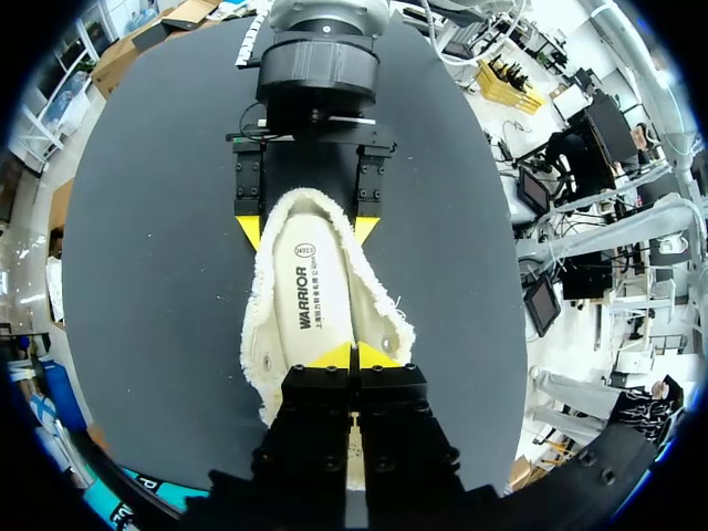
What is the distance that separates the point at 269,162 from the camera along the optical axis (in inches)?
8.48

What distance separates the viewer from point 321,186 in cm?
22.4

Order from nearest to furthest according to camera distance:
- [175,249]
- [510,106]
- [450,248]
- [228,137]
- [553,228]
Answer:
[228,137], [175,249], [450,248], [553,228], [510,106]

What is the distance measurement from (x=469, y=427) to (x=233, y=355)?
0.30 m

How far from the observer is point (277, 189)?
0.21m

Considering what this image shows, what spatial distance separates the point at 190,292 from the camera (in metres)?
0.18

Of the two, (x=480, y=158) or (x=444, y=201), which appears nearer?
(x=444, y=201)

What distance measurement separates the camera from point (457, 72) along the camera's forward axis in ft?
3.82

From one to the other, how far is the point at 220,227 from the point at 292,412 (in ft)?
0.62

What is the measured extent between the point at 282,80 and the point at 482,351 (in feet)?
1.05

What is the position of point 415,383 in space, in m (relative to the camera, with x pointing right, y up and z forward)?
(0.021, -0.044, 0.072)

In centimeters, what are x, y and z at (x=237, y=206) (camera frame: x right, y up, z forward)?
(-9.3, 4.2, 16.4)

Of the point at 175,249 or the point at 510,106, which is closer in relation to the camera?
the point at 175,249

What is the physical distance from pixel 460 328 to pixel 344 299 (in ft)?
0.47

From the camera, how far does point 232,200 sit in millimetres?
202

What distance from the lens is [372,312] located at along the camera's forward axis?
5.31 inches

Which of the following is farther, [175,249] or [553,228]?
[553,228]

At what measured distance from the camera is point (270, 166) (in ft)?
0.71

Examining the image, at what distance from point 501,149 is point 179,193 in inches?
74.79

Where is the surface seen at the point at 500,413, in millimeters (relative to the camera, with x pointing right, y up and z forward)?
(211, -225, 237)

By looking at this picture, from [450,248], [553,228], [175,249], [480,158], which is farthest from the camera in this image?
[553,228]

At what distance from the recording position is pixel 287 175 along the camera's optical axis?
21.8cm

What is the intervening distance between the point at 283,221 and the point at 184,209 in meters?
0.12
